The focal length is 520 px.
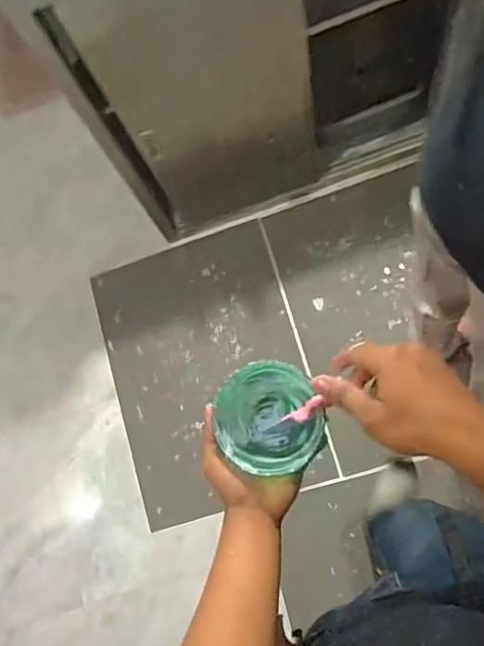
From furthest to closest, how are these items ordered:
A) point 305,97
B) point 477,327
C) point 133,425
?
point 133,425
point 305,97
point 477,327

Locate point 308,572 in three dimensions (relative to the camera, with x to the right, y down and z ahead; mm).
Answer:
(188, 708, 1347)

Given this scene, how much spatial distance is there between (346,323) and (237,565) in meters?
1.146

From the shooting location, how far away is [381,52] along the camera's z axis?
1.380 metres

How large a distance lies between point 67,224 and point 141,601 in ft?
4.198

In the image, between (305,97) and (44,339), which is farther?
(44,339)

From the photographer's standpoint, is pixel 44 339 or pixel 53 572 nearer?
pixel 53 572

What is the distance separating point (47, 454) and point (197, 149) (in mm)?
1007

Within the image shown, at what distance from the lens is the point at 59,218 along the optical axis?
193.5cm

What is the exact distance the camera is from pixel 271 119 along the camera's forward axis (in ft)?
4.816

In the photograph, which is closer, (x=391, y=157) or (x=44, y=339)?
(x=391, y=157)

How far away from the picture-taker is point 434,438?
38.7cm

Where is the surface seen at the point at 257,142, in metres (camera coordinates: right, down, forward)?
(0.050, -0.469, 1.523)

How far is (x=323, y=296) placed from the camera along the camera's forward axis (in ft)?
5.194

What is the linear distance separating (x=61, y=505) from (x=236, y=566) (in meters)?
1.264

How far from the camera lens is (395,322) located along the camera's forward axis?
5.008 ft

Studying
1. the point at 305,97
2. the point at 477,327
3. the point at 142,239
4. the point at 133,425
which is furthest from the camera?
the point at 142,239

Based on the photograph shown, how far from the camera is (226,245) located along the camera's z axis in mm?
1683

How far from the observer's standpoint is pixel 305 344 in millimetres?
1561

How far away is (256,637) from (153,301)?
4.239 feet

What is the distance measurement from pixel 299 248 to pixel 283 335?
0.274 m

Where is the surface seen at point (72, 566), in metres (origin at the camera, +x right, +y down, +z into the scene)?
(-0.512, 0.747, 1.495)

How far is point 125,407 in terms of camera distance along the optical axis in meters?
1.583
